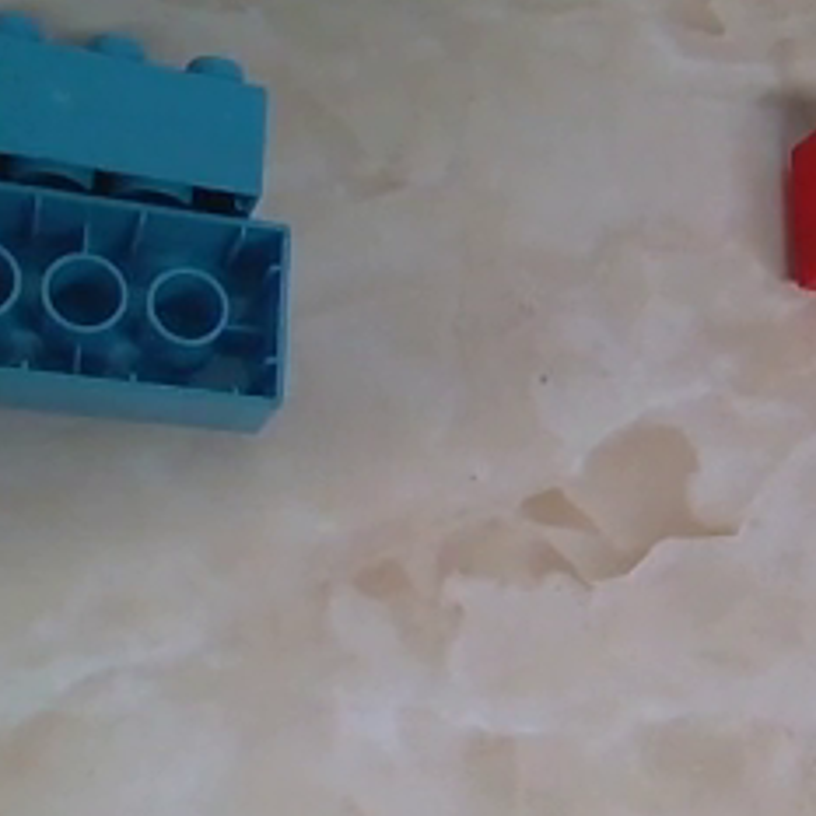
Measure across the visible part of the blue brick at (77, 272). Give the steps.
Real size ≈ 3.5 cm
Endpoints: (63, 412), (86, 193)
Size in pixels = √((86 − 63)² + (412 − 193)²) = 220 px
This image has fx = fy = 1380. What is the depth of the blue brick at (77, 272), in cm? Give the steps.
Distance = focal length × real size / size in pixels = 1380 × 3.5 / 220 = 22.0 cm
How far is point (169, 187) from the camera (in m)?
0.218
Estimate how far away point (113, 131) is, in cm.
21.3
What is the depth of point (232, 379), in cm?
22.7
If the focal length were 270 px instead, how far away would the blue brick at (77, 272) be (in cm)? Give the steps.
Distance = focal length × real size / size in pixels = 270 × 3.5 / 220 = 4.3 cm
